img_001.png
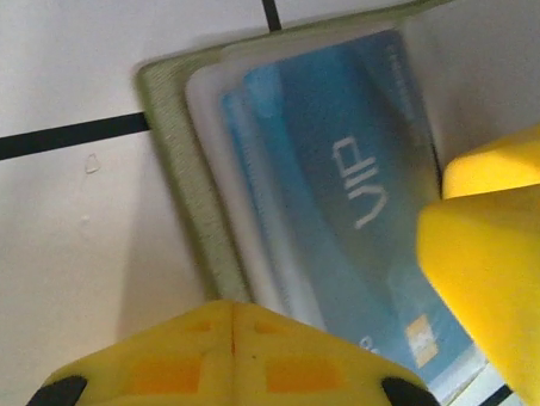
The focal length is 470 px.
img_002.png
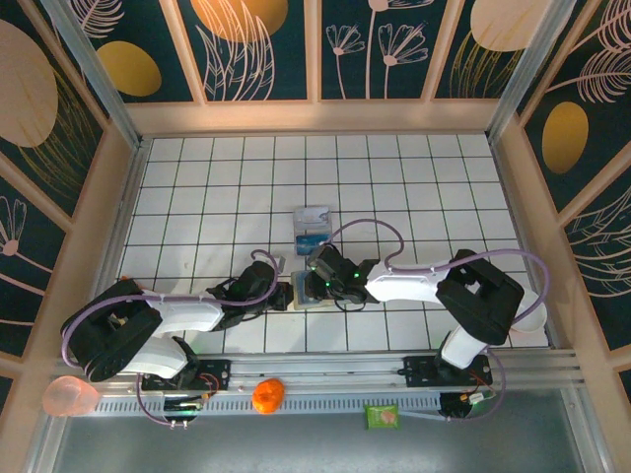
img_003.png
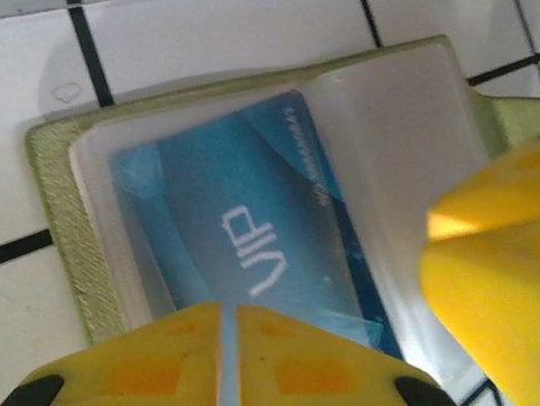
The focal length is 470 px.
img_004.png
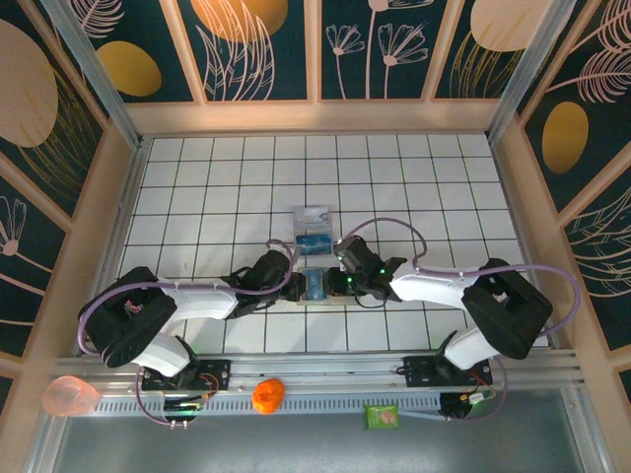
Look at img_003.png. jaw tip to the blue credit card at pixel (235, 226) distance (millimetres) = 25
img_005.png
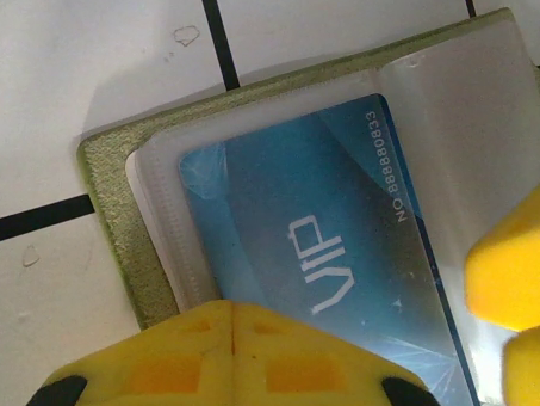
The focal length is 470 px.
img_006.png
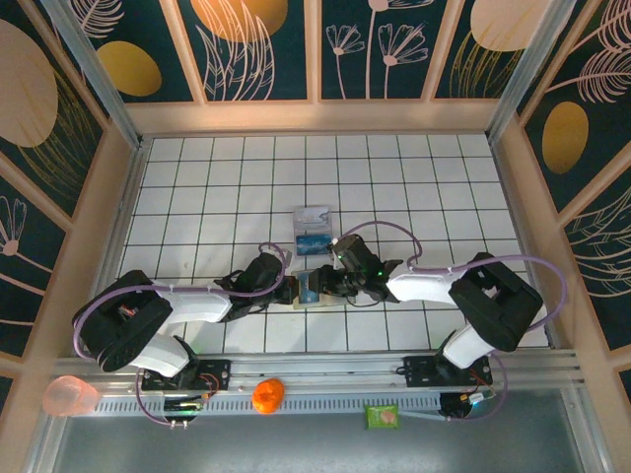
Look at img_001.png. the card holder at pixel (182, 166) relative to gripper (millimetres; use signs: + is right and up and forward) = (-9, 27, 18)
